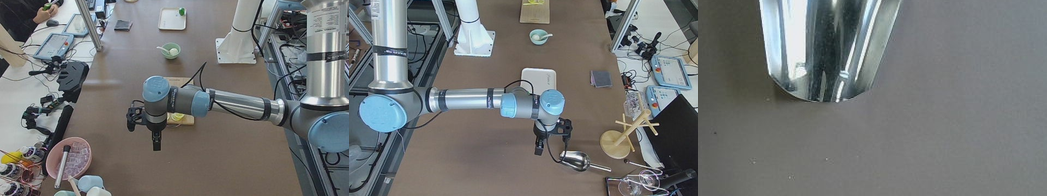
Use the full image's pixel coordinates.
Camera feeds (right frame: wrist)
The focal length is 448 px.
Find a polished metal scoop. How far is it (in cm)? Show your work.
Position in the image: (836, 11)
Edges: (760, 17), (896, 17)
Size in pixels = 896 - 760 = 136 px
Actual size: about 8.5 cm
Depth = focal length * actual size / size in pixels = 448 * 8.5 / 136 = 28.0 cm
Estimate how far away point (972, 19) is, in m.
0.31
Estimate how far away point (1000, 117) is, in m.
0.32
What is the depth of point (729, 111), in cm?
31.1
